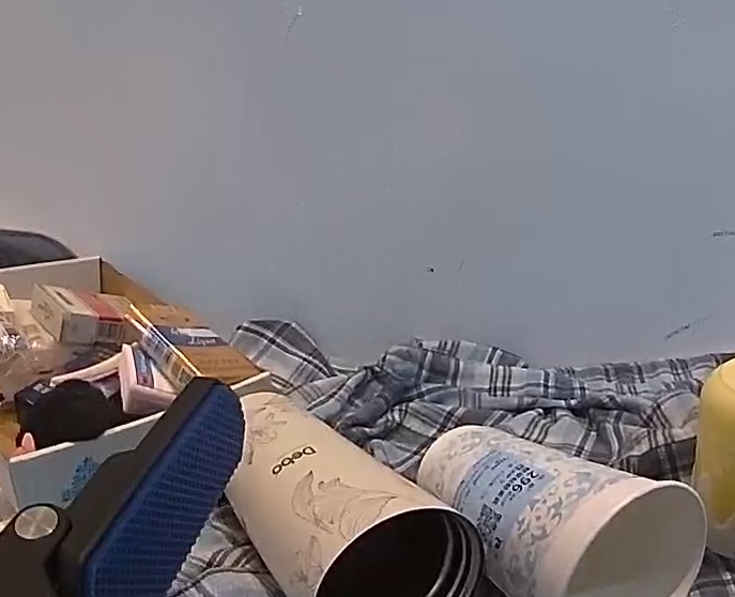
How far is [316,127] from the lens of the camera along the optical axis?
0.51 meters

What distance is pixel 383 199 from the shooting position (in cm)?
51.8

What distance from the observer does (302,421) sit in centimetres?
33.8

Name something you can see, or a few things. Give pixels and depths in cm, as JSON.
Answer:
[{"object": "paper cup", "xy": [571, 519], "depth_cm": 23.7}]

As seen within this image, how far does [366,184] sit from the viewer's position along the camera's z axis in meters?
0.52

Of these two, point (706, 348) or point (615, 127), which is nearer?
point (615, 127)

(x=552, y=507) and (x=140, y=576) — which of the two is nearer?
(x=140, y=576)

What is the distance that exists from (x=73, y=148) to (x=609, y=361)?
1.652 feet

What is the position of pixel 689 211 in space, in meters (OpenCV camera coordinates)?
(0.265, -0.068, 0.495)

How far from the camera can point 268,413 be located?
0.35 metres

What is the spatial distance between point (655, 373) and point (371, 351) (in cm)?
23.8

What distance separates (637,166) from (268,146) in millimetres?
299

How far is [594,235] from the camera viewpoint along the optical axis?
0.51 meters

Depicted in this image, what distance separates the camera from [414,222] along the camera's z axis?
521mm

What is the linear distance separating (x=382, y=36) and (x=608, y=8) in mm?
181

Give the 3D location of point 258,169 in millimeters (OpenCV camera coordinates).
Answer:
(-90, -100, 520)

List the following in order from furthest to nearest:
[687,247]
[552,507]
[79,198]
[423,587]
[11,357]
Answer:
[79,198] > [687,247] > [11,357] > [423,587] > [552,507]

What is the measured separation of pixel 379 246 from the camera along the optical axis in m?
0.53
